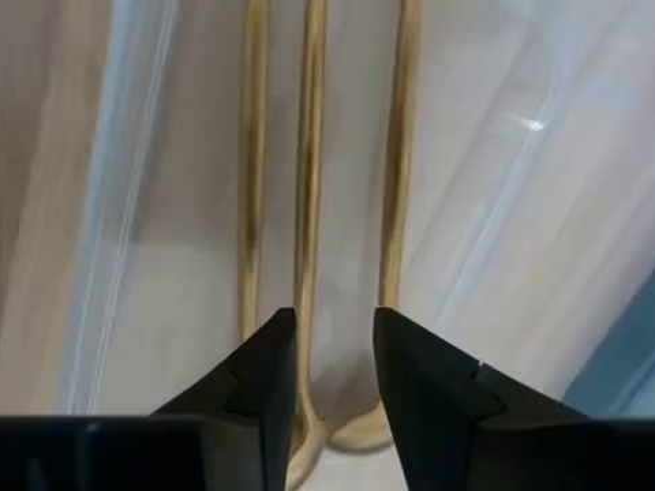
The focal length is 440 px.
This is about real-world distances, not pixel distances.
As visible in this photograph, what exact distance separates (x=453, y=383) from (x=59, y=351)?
110 mm

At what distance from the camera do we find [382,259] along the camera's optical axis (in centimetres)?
14.7

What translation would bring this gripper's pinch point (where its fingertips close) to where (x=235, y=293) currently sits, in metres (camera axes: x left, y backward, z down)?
(0.032, -0.026, -0.004)

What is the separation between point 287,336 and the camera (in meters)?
0.087

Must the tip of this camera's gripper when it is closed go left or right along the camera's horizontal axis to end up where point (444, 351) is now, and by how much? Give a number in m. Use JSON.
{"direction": "right", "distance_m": 0.017}

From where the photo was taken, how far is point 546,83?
14.5 centimetres

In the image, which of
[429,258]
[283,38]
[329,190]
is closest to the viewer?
[283,38]

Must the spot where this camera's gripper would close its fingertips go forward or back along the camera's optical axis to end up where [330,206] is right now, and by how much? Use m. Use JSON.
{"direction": "forward", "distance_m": 0.024}

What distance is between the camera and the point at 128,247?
0.117 metres

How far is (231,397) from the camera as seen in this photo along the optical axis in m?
0.062

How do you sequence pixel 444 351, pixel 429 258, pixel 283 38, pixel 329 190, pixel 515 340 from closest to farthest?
pixel 444 351 → pixel 283 38 → pixel 329 190 → pixel 429 258 → pixel 515 340

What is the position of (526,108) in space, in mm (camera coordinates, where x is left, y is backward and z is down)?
(-63, -146, -44)

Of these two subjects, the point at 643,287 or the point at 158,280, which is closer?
the point at 158,280

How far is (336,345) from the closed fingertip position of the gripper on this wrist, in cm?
5.1

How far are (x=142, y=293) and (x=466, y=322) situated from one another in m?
0.123

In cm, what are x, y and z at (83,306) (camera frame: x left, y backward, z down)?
(6.8, -11.9, 1.7)

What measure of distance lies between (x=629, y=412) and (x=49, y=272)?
0.258m

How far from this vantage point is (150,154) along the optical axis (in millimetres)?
109

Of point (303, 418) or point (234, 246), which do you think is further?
point (303, 418)

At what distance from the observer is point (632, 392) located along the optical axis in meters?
0.221

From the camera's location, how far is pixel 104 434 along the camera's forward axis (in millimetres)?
33

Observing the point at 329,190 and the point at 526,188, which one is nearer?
the point at 329,190

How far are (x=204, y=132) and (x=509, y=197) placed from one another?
107 mm

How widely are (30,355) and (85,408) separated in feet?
0.084

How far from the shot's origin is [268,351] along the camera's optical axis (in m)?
0.078

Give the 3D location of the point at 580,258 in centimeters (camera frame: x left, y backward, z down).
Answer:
(-10.5, -19.0, 0.5)
